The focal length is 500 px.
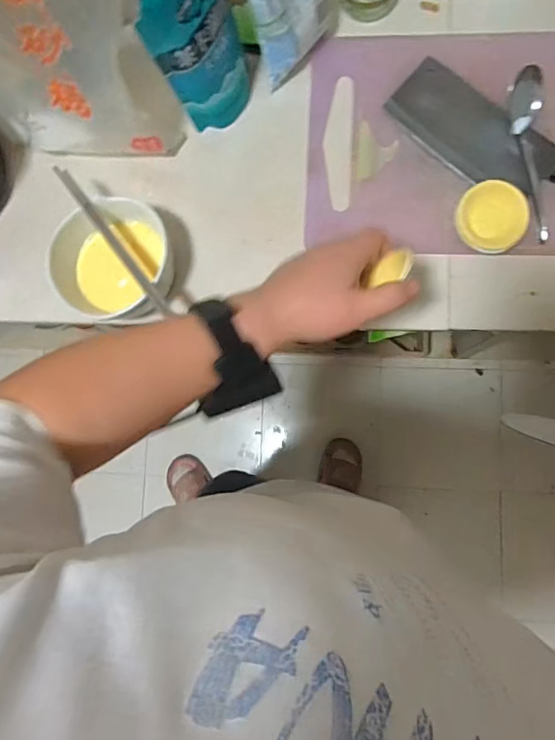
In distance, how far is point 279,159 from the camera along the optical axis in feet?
1.821

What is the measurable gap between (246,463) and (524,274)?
0.942 metres

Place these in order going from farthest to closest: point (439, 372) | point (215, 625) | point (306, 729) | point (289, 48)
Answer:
point (439, 372) > point (289, 48) > point (215, 625) > point (306, 729)

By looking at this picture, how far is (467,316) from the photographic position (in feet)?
1.687

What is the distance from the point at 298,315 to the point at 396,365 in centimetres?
93.2

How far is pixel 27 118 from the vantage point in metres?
0.531

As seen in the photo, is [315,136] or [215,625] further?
[315,136]

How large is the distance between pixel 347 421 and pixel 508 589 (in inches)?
21.47

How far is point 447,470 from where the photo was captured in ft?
4.101

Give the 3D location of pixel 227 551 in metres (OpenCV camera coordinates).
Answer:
(-0.022, 0.081, 0.222)

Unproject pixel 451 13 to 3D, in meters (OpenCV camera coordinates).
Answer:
(0.195, -0.397, 0.547)

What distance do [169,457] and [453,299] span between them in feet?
3.311

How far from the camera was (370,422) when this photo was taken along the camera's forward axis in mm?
1289

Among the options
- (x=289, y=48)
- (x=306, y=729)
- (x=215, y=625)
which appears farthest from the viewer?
(x=289, y=48)

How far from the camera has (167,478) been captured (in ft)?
4.422

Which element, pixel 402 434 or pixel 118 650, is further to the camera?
pixel 402 434

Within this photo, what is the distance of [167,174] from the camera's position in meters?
0.576

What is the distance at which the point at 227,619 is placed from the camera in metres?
0.198

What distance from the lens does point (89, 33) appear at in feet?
1.431

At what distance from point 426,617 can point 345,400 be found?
1054mm

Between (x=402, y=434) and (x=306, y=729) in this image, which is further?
(x=402, y=434)

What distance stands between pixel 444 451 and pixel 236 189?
93.5 centimetres

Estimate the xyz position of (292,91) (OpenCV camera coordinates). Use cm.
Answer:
(1.8, -31.1, 55.8)
